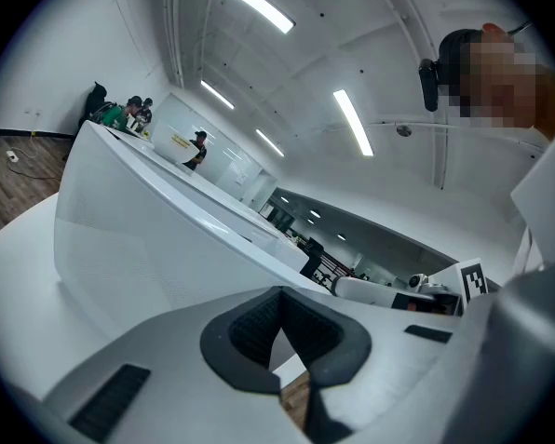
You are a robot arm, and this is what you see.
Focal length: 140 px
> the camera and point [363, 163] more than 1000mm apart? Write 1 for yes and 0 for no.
1
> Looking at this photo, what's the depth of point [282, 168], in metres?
5.638
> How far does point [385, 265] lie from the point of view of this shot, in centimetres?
543.2
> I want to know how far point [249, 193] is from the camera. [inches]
213.2
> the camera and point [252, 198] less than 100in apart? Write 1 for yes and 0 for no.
0
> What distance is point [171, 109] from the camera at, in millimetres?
3267
